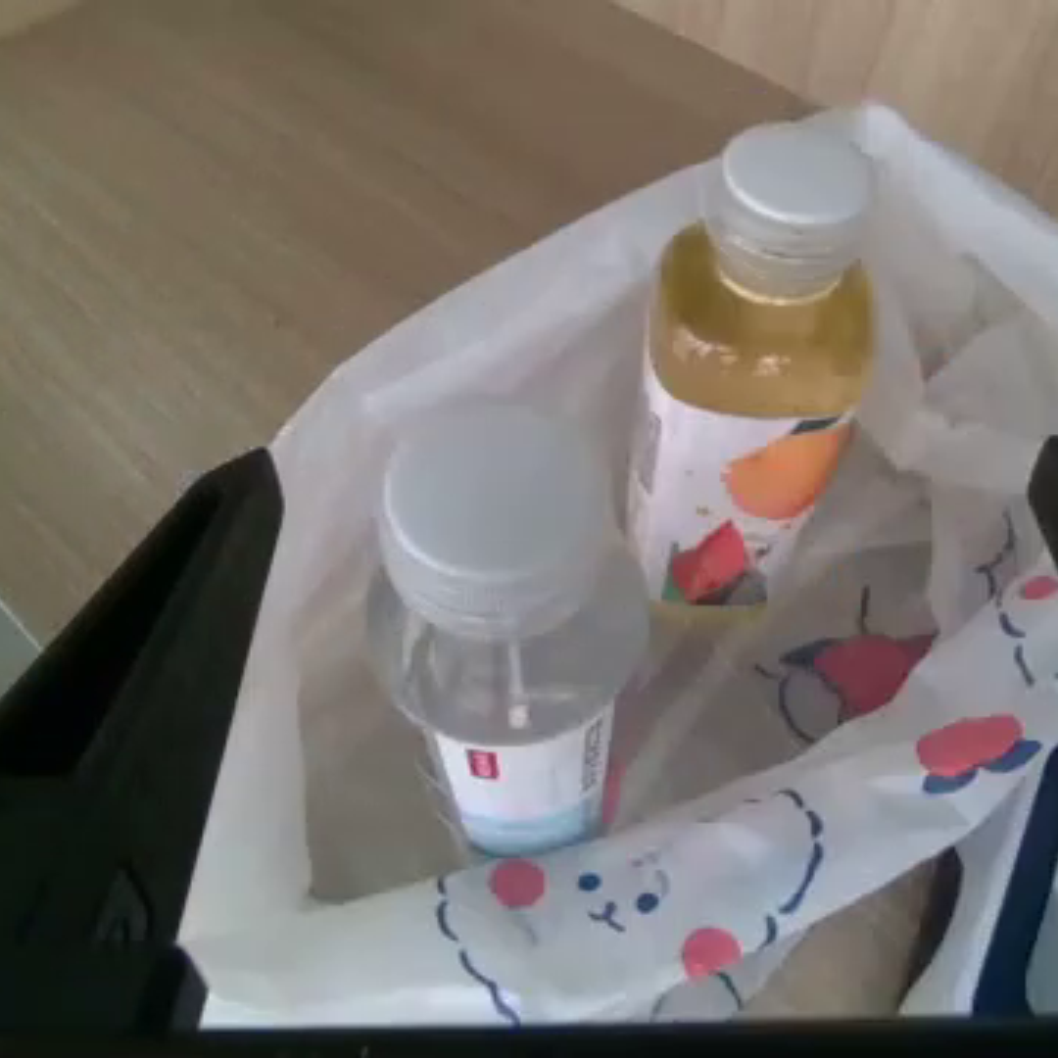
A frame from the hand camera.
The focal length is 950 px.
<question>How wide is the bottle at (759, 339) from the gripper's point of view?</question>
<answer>0.06 metres</answer>
